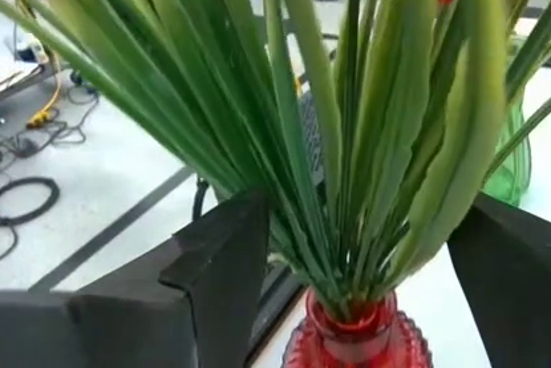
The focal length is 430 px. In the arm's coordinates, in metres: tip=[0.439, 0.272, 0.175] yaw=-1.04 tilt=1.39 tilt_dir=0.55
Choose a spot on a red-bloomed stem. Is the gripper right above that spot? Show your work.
Red-bloomed stem: pixel (341, 157)
Where the gripper would land: below the image
Offset right in the image: about -0.003 m
Offset up in the image: about -0.011 m, ignoring height (the point only appears above the landing spot because of the viewpoint)
Image right, in the arm's axes = (cos(yaw), sin(yaw)) = (cos(-1.04), sin(-1.04)) = (0.506, -0.862)
Image up, in the arm's axes = (-sin(yaw), cos(yaw)) = (0.862, 0.506)
Move = offset right * image right + offset up * image up = -0.003 * (0.506, -0.862) + (-0.011) * (0.862, 0.506) = (-0.011, -0.003) m
Goal = tip + move = (0.439, 0.272) + (-0.011, -0.003) = (0.428, 0.269) m
Length of the move = sqrt((-0.011)^2 + (-0.003)^2) = 0.011 m
Lined up (within 0.02 m)? 0.011 < 0.02, so yes
